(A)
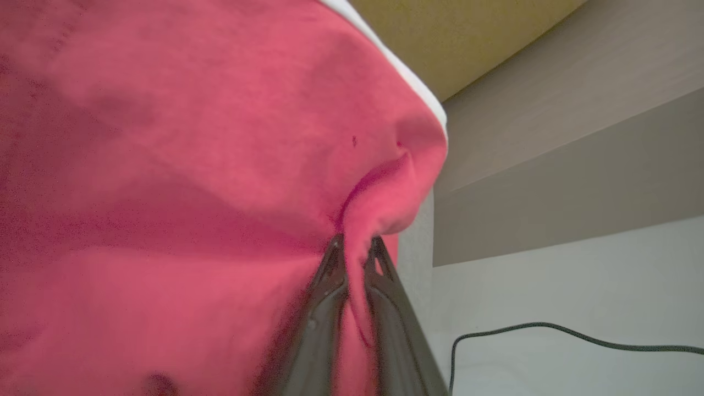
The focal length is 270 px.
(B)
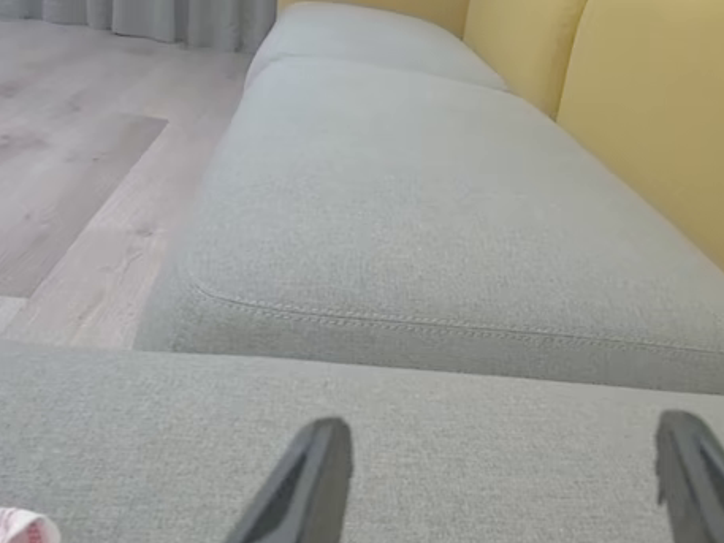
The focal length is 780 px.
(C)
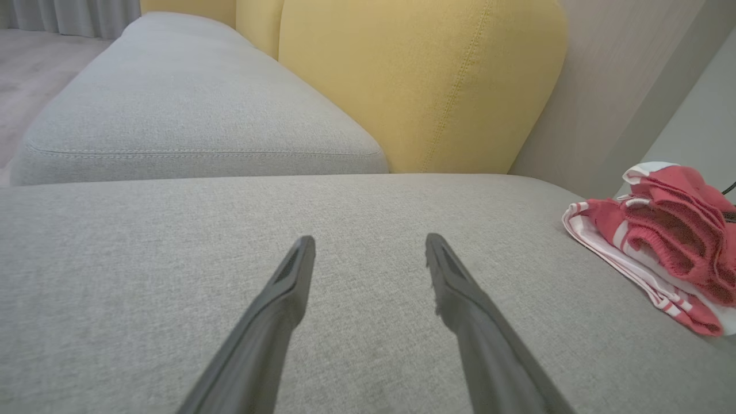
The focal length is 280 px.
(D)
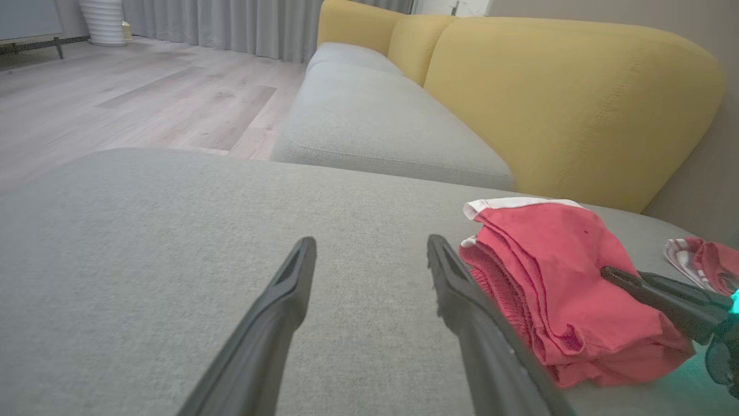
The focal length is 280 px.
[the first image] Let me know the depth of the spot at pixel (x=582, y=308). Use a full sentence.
In camera coordinates, the spot at pixel (x=582, y=308) has a depth of 39.4 centimetres.
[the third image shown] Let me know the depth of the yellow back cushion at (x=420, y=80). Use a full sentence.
The distance from the camera to the yellow back cushion at (x=420, y=80) is 52.6 centimetres.
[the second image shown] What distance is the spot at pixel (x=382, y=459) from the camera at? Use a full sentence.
The spot at pixel (x=382, y=459) appears at a camera distance of 33.6 centimetres.
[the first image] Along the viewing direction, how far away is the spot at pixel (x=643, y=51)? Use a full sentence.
The spot at pixel (x=643, y=51) lies at roughly 25.2 centimetres from the camera.
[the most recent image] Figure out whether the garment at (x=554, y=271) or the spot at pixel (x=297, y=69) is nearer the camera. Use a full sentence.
Between the garment at (x=554, y=271) and the spot at pixel (x=297, y=69), the nearer to the camera turns out to be the garment at (x=554, y=271).
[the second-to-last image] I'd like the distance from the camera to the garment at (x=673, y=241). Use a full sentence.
The garment at (x=673, y=241) appears at a camera distance of 24.1 centimetres.
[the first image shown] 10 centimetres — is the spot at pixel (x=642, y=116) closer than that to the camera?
No
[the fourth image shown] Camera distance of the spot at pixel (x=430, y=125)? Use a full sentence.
The spot at pixel (x=430, y=125) sits 71.6 centimetres from the camera.
